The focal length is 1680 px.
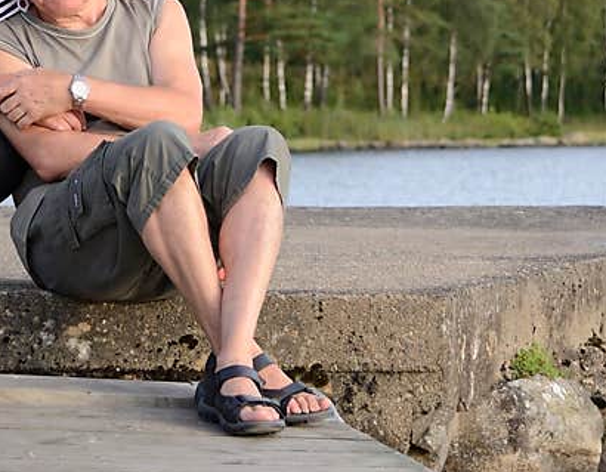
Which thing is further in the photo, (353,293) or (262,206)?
(353,293)

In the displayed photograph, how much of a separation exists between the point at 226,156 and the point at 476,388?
57.3 inches

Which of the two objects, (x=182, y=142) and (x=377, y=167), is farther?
(x=377, y=167)

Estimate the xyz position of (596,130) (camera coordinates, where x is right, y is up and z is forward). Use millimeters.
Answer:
(12749, 4559, 72789)

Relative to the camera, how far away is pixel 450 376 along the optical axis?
460cm

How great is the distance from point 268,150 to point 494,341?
1.53 meters

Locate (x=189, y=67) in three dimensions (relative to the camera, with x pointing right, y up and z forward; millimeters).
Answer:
(-287, 428, 4260)

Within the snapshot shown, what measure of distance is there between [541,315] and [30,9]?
2068 mm

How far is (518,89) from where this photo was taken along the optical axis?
75620 mm

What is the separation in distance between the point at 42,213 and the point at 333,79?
63505 millimetres

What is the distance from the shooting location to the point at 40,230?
4030 mm

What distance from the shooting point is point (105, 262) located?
400 centimetres

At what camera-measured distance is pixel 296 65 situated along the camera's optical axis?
61858 millimetres

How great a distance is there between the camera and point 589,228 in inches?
305

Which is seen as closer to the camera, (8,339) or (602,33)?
(8,339)

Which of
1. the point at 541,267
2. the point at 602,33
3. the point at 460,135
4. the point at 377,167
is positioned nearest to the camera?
the point at 541,267

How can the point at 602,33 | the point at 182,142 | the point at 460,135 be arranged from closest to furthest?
the point at 182,142, the point at 460,135, the point at 602,33

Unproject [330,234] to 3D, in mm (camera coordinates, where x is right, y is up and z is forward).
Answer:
(118, 7, 7273)

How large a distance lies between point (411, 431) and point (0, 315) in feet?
3.78

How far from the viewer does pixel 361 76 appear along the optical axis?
6955 centimetres

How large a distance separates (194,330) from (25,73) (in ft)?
2.67

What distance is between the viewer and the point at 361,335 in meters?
4.51

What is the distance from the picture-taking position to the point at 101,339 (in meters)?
4.39
